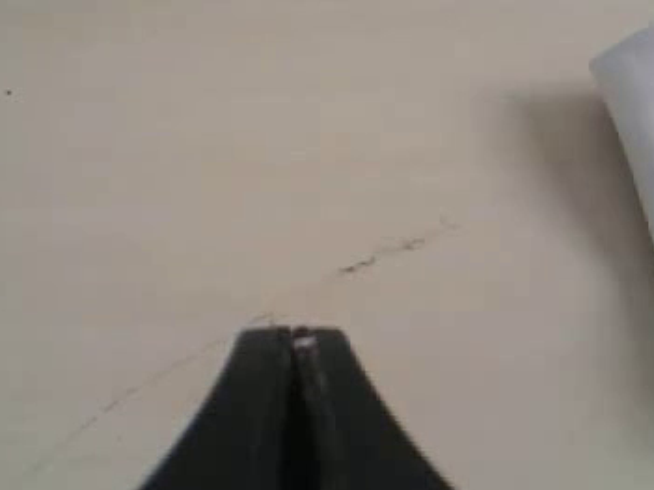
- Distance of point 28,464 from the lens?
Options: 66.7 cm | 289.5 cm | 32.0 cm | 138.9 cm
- 32.0 cm
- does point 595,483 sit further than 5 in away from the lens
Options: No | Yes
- Yes
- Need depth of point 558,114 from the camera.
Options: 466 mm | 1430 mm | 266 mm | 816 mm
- 466 mm
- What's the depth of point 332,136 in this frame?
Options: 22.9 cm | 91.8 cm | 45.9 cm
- 45.9 cm
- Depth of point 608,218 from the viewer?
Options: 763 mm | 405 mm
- 405 mm
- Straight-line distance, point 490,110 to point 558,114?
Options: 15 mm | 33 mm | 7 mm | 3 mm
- 33 mm
